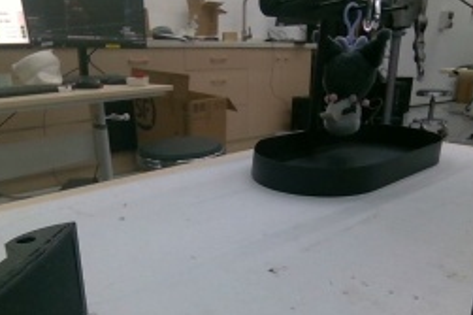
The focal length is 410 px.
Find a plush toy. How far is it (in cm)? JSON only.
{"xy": [355, 55], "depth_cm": 50.9}
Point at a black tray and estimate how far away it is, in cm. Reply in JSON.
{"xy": [338, 172], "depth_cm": 40.0}
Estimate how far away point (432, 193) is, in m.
0.418
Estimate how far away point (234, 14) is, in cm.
323.3
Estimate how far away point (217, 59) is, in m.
2.868
